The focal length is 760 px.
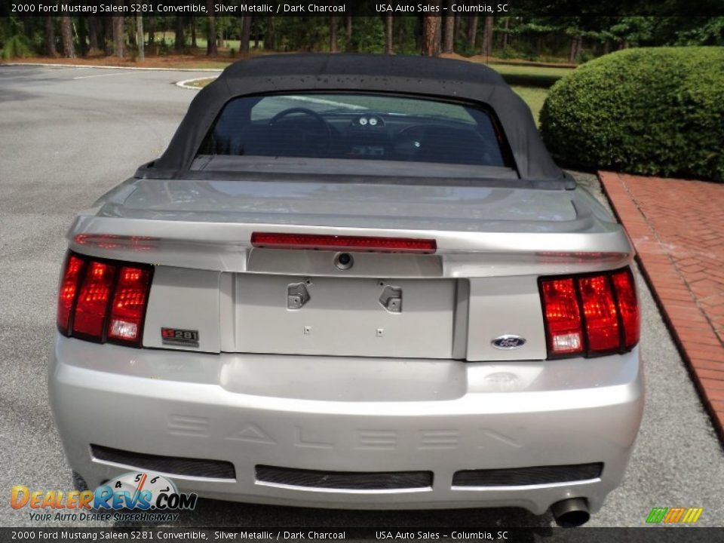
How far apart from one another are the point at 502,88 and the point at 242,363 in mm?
1989

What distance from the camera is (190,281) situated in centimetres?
229

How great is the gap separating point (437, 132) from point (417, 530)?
5.67ft

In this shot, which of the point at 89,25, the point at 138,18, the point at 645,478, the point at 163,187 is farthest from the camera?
the point at 89,25

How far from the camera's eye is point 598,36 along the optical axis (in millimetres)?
25547

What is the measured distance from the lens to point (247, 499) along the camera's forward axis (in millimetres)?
2365

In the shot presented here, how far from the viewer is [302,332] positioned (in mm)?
2342

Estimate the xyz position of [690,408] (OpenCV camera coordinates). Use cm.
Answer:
(170, 71, 392)

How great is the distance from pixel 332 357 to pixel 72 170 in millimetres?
8691

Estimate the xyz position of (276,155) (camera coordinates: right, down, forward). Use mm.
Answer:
(-372, -503, 3295)

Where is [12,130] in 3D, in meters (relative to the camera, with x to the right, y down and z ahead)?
(-6.34, -2.55, 13.76)

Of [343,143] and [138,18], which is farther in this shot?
[138,18]

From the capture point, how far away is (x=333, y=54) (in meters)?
3.98

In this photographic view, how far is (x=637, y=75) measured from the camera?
9.98 metres

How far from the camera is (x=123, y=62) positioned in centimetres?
4325

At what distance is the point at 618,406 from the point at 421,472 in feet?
2.04

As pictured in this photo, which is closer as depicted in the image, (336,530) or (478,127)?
(336,530)

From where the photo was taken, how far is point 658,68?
999cm

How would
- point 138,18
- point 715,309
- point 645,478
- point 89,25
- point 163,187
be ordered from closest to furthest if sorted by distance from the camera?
point 163,187, point 645,478, point 715,309, point 138,18, point 89,25

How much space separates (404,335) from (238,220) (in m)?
0.61

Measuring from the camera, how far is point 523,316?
230cm

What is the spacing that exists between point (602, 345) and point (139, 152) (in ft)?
33.5

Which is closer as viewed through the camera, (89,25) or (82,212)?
(82,212)
